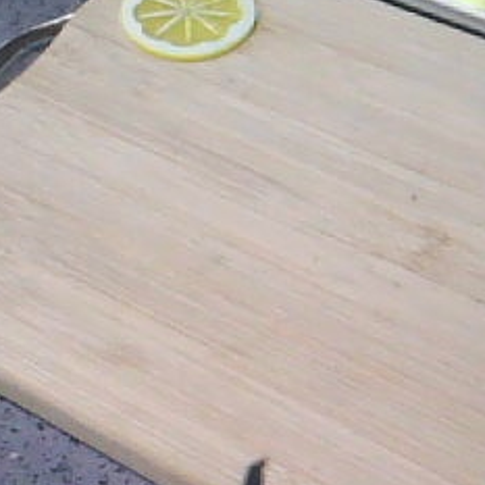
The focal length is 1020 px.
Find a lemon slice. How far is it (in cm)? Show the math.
Location: (190, 13)
Endpoints: (121, 13), (254, 13)
Span in pixels = 254 − 121 = 133 px
Physical span ≈ 5.6 cm
Depth = focal length × physical span / span in pixels = 1020 × 5.6 / 133 = 42.9 cm
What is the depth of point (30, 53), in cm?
44.4
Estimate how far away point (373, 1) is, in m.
0.443
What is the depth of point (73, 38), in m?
0.429
